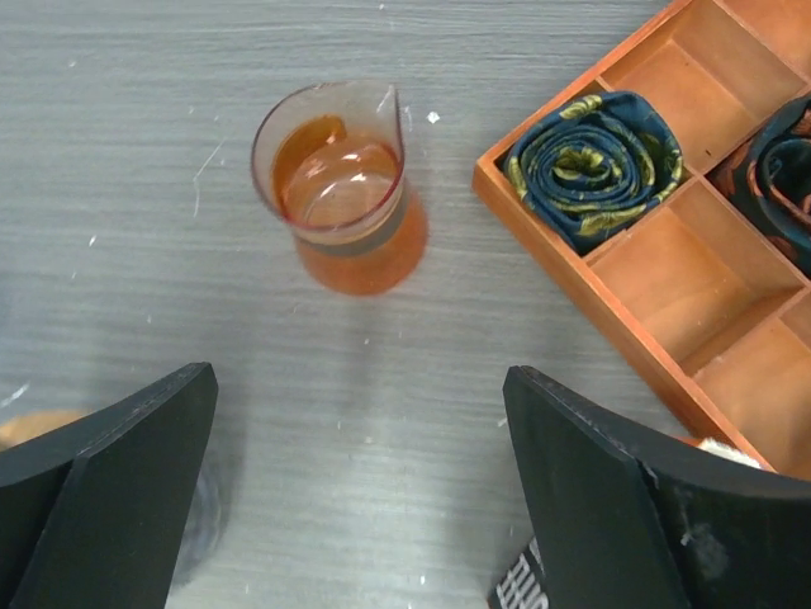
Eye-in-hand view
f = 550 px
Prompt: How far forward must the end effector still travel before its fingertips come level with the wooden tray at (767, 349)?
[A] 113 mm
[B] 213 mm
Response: A

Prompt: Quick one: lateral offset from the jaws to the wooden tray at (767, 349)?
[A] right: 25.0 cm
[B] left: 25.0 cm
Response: A

